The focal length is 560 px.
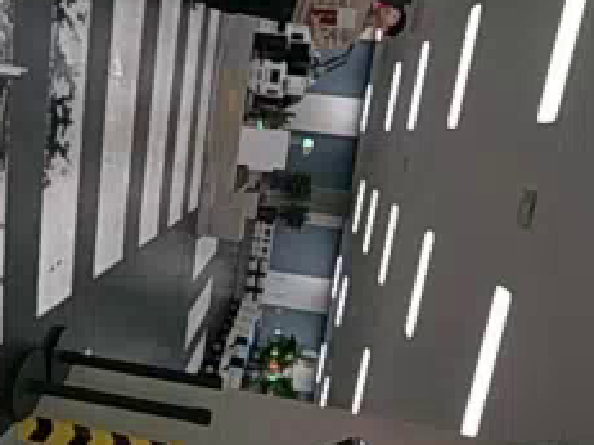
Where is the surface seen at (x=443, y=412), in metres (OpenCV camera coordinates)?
(1.263, 1.684, 5.115)

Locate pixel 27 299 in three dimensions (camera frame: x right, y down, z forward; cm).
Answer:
(-121.2, 34.5, 233.4)

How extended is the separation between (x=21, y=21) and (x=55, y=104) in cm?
43.8

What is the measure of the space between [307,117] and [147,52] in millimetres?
8500

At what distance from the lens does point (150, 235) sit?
173.99 inches

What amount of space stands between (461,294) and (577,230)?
1898mm

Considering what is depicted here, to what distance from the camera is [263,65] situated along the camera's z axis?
29.584ft

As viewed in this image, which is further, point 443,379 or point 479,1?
point 479,1

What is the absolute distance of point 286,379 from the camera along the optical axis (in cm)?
1118.2

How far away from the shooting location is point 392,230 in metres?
8.780

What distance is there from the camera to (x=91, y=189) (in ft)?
9.699

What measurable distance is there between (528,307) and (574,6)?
194.3 centimetres

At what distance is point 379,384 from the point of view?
7.812 meters

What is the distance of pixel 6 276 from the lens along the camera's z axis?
2.112 metres

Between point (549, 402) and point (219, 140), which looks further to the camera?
point (219, 140)

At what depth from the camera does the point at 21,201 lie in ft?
7.118

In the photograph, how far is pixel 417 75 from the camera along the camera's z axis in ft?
29.315

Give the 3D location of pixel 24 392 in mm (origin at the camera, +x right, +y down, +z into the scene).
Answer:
(-1245, 780, 2351)

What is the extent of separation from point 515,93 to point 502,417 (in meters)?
2.505

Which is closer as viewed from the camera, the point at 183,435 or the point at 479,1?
the point at 183,435

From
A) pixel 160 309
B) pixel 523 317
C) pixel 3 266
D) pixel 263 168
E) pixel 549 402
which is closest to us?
pixel 3 266

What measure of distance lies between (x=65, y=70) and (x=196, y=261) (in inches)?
188.62

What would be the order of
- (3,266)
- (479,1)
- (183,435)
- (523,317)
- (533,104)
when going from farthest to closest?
1. (479,1)
2. (533,104)
3. (523,317)
4. (183,435)
5. (3,266)
